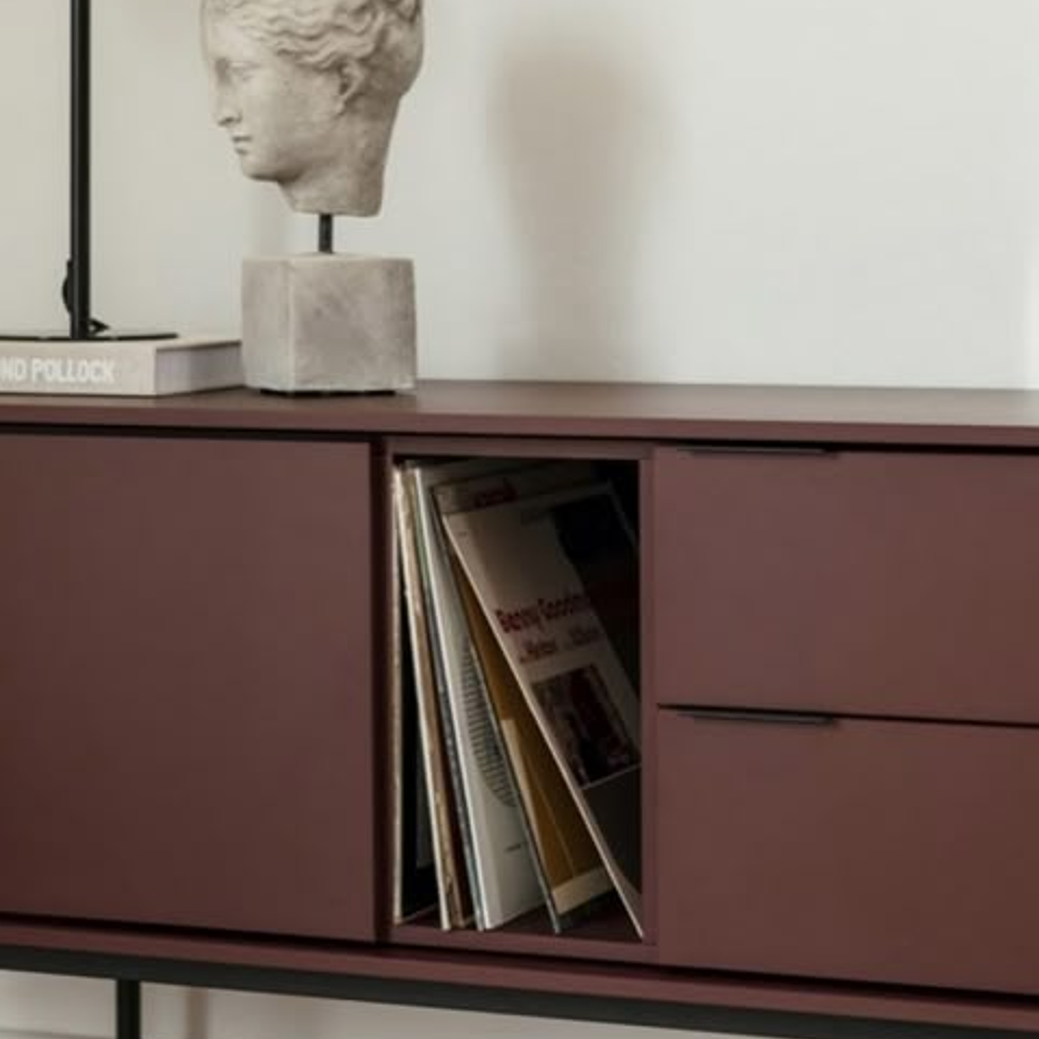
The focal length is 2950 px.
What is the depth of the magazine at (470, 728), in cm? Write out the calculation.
Endpoints: (393, 478), (508, 927)
True size ≈ 38.1 cm
Apparent size = √((508 - 393)² + (927 - 478)²) = 463 px
Depth = focal length × true size / apparent size = 2950 × 38.1 / 463 = 242.8 cm
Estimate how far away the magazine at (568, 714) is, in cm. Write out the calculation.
Endpoints: (488, 488), (637, 932)
True size ≈ 40.2 cm
Apparent size = √((637 - 488)² + (932 - 488)²) = 468 px
Depth = focal length × true size / apparent size = 2950 × 40.2 / 468 = 253.4 cm
